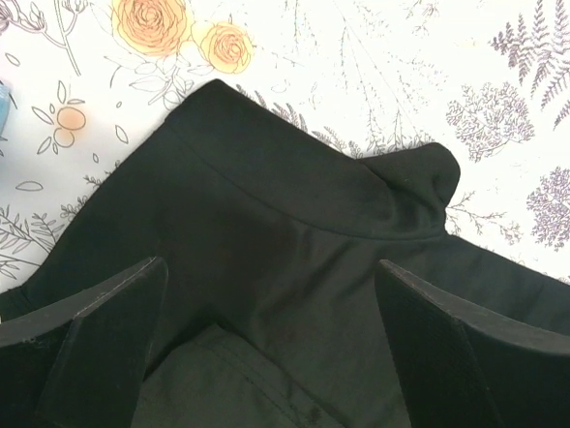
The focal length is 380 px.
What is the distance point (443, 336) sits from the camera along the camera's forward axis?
9.0cm

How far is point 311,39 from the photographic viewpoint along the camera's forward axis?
216 mm

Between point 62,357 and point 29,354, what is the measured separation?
12 millimetres

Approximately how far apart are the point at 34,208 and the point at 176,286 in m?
0.081

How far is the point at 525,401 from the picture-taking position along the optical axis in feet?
0.202

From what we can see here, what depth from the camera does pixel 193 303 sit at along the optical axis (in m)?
0.210

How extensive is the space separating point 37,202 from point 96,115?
5.2cm

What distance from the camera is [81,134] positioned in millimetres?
185

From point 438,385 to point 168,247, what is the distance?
0.495ft

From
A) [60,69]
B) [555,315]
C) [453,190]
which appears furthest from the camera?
[555,315]

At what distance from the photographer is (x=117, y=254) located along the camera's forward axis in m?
0.195

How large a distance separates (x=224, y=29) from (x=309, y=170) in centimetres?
8.9

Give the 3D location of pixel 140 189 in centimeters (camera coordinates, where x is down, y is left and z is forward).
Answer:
(-1.3, 7.5, 19.5)

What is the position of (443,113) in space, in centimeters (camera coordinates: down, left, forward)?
(-6.4, -10.2, 24.8)

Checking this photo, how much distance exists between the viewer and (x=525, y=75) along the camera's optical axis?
0.264 meters

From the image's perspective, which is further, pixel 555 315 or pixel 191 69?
pixel 555 315

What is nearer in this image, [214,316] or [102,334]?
[102,334]

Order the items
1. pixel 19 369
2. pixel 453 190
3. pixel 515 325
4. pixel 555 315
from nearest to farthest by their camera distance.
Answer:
pixel 19 369, pixel 515 325, pixel 453 190, pixel 555 315

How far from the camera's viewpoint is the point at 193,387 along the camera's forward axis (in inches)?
8.47

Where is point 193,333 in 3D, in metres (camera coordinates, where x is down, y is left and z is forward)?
(0.068, 0.052, 0.212)

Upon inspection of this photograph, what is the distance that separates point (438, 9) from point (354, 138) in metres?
0.098

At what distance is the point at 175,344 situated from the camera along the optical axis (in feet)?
0.687

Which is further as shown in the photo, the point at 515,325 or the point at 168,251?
the point at 168,251
